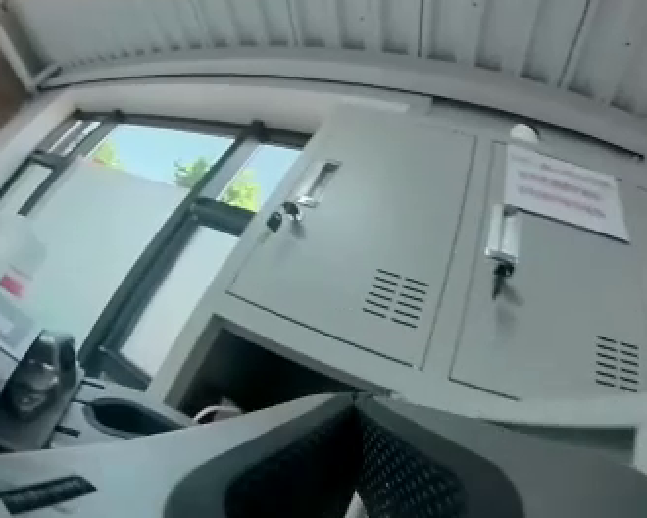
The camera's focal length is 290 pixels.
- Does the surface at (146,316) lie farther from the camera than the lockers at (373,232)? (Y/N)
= Y.
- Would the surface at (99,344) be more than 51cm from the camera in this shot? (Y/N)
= Y.
